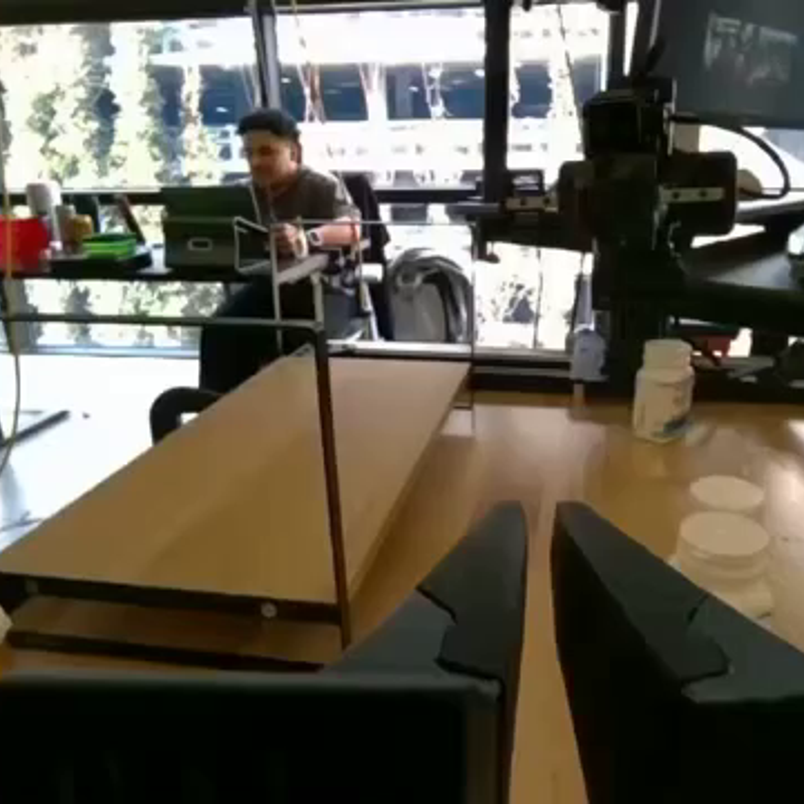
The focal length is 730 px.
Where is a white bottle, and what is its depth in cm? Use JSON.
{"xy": [668, 376], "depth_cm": 63.1}
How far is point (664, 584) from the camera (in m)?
0.07
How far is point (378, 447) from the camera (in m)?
0.49
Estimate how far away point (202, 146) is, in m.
2.86
